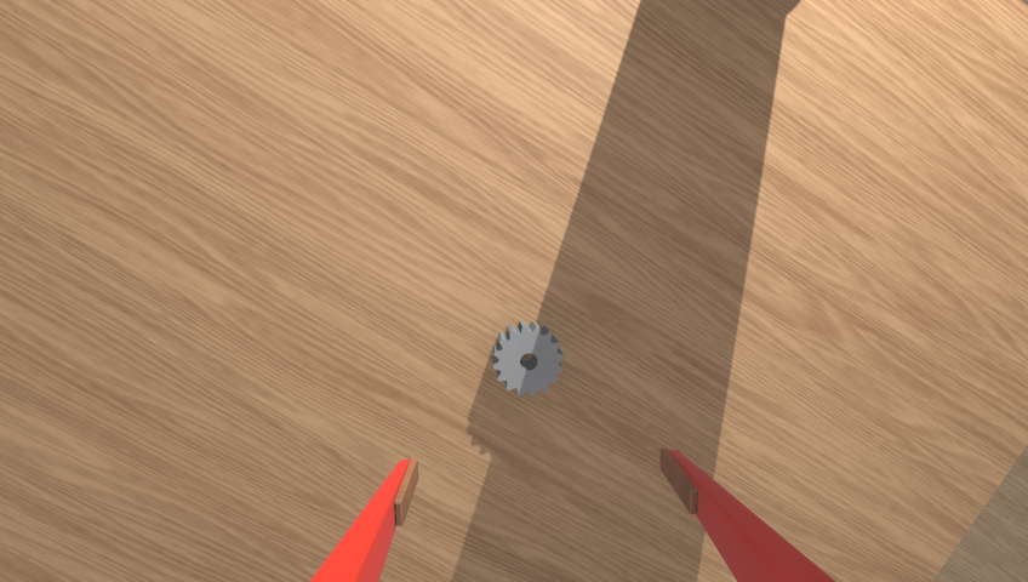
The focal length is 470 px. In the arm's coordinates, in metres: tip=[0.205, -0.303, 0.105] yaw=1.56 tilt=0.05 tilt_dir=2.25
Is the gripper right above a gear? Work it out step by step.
Gear: pixel (532, 367)
Spot straight below the gripper: (517, 379)
Offset right in the picture ≈ 0.008 m
Offset up in the picture ≈ 0.005 m
Picture right, in the arm's axes = (cos(yaw), sin(yaw)) = (cos(1.56), sin(1.56)) = (0.011, 1.000)
Picture up, in the arm's axes = (-sin(yaw), cos(yaw)) = (-1.000, 0.011)
Move = offset right · picture right + offset up · picture up = 0.008 · (0.011, 1.000) + 0.005 · (-1.000, 0.011) = (-0.005, 0.008) m
New position = tip + move = (0.205, -0.303) + (-0.005, 0.008) = (0.200, -0.295) m
Length of the move = √((-0.005)² + 0.008²) = 0.009 m
Lined up (within 0.02 m)? 0.009 < 0.02, so yes
